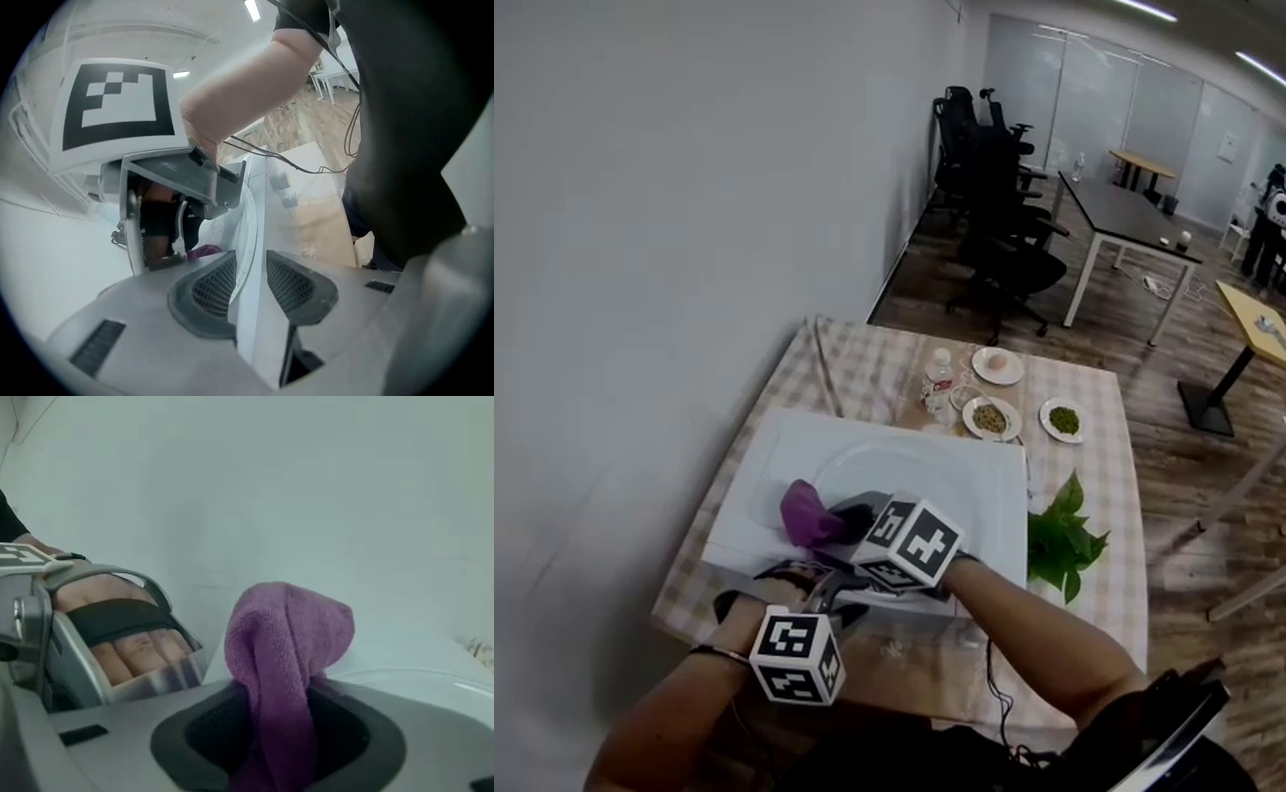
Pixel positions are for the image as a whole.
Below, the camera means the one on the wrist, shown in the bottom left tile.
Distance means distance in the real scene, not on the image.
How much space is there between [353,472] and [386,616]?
0.459m

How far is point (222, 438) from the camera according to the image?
1.369 ft

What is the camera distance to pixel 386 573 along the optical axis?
1.429 ft

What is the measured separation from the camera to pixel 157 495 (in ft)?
1.704

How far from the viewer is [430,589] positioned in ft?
1.338

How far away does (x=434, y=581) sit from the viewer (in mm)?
396

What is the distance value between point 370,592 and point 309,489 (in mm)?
357

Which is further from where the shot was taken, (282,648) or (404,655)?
(404,655)

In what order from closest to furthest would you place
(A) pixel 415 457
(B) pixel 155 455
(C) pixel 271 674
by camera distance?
1. (C) pixel 271 674
2. (A) pixel 415 457
3. (B) pixel 155 455

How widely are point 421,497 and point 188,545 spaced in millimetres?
728

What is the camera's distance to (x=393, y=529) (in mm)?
390

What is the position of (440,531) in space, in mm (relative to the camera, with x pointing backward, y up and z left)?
(-344, 199, -587)

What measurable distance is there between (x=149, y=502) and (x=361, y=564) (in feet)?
2.290

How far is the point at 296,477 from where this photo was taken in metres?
0.415

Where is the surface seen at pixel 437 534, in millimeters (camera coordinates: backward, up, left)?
(-350, 187, -579)

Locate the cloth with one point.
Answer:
(285,633)

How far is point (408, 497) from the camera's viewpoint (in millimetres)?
346
